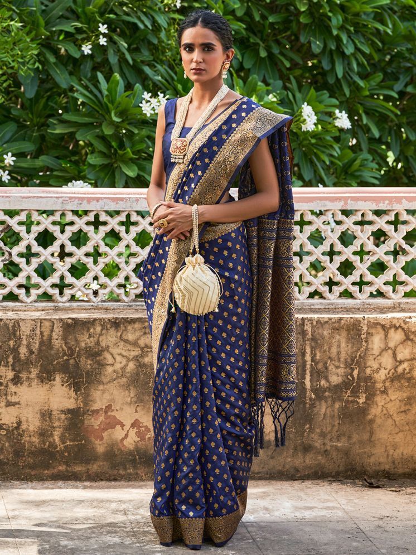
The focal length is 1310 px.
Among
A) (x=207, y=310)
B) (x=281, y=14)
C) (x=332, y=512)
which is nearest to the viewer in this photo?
(x=207, y=310)

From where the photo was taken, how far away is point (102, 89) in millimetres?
7428

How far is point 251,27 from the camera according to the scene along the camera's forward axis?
8779 mm

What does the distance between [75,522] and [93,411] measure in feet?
2.90

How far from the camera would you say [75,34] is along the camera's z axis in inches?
311

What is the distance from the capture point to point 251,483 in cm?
634

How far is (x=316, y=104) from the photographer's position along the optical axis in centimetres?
824

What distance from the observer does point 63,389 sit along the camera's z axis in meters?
6.14

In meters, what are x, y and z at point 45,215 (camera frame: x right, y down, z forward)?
(-0.78, -0.30, 6.31)

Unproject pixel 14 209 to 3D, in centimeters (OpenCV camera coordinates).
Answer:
(-91, -32, 618)

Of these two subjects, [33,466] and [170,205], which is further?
[33,466]

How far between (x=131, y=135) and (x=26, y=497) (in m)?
2.52

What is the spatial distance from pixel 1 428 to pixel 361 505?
5.60 ft

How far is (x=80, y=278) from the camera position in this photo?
20.6 feet

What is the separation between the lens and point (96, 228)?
24.9 feet

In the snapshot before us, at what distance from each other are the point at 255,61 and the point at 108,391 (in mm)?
3269

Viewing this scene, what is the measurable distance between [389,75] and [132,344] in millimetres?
3985

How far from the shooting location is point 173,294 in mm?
5047

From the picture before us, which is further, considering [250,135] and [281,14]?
[281,14]

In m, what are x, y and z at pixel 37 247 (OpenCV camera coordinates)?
(-0.81, -0.14, 6.20)

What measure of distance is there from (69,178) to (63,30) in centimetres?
97

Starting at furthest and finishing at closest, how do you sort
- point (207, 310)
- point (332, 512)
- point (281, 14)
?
point (281, 14) → point (332, 512) → point (207, 310)

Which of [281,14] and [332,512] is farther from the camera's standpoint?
[281,14]
